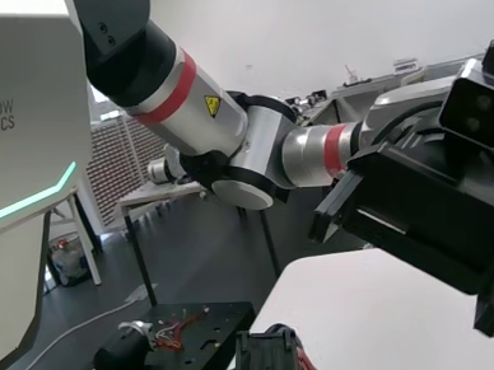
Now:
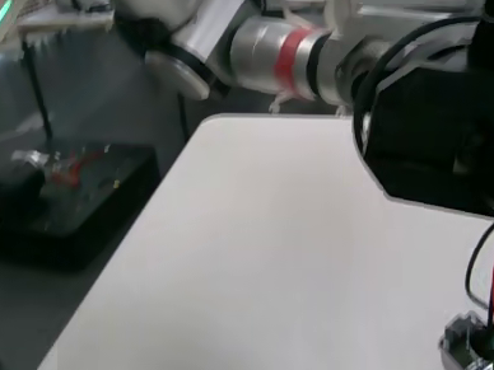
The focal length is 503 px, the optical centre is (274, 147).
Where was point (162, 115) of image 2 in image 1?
[257, 269]
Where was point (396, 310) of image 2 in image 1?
out of view
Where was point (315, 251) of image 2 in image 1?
out of view
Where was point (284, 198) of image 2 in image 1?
[371, 331]
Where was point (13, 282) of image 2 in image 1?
out of view
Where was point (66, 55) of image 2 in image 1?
[167, 225]
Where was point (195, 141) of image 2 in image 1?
[280, 285]
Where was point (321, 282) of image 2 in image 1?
out of view
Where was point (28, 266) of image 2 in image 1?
out of view
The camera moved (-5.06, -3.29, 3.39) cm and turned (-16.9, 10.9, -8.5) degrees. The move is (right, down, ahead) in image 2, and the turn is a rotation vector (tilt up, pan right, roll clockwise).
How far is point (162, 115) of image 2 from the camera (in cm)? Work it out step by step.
Same point in image 1: (257, 269)
Lens distortion: small
Corrected for the turn = (257, 269) rotated by (16.9, -10.9, 8.5) degrees = (154, 109)
Parallax in x = 154 − 162 = -8 px, too small to triangulate
Depth by eye ≈ 297.6 cm
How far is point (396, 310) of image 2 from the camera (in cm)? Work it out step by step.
Same point in image 1: out of view, so can't triangulate
Depth by eye ≈ 64.9 cm
